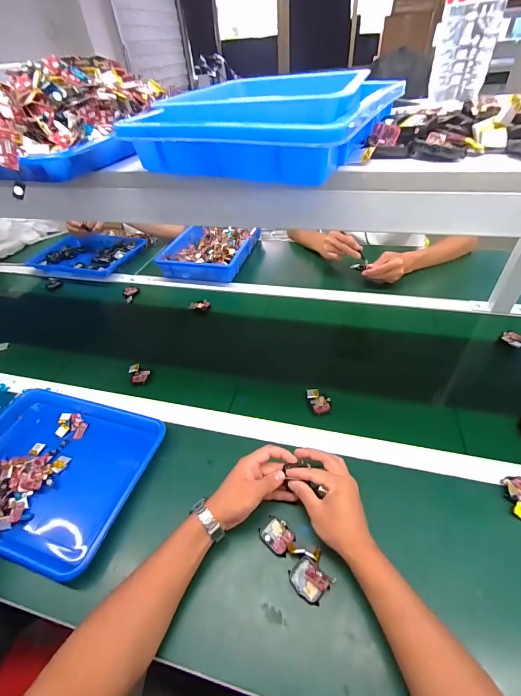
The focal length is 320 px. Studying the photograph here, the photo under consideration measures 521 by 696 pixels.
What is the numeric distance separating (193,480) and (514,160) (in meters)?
0.579

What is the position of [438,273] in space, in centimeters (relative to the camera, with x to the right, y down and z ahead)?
(50.2, -21.0, 90.4)

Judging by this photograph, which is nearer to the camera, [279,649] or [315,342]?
[279,649]

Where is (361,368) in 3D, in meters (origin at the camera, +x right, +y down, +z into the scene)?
(0.263, 0.051, 0.833)

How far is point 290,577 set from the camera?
413mm

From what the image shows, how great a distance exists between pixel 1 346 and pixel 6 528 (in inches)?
22.09

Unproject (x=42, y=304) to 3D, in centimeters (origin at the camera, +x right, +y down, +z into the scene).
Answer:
(-56.4, -11.4, 83.6)

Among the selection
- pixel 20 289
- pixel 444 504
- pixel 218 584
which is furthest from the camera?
pixel 20 289

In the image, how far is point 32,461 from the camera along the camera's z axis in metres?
0.535

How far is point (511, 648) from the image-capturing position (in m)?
0.378

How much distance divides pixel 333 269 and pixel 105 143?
2.487ft

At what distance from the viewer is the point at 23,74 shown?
1.167ft

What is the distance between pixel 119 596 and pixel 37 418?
40.9cm

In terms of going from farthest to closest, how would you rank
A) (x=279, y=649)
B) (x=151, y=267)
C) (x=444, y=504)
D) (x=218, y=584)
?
1. (x=151, y=267)
2. (x=444, y=504)
3. (x=218, y=584)
4. (x=279, y=649)

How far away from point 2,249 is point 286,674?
1.380 meters

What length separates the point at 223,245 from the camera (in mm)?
969

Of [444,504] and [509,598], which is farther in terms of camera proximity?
[444,504]

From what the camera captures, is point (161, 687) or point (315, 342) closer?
point (161, 687)

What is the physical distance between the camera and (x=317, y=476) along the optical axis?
16.98 inches

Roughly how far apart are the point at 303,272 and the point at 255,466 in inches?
26.61

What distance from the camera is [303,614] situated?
1.280 ft

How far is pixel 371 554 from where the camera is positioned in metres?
0.373

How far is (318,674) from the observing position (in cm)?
35.4
